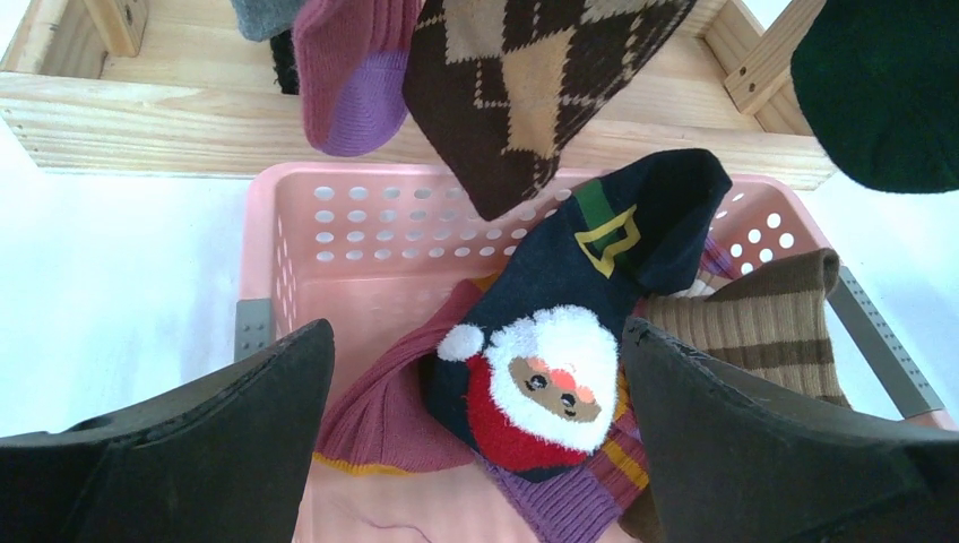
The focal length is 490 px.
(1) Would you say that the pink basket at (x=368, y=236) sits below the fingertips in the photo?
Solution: nope
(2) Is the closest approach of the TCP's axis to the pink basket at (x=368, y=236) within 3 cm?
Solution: nope
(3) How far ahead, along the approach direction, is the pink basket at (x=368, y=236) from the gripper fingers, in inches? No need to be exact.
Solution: 4
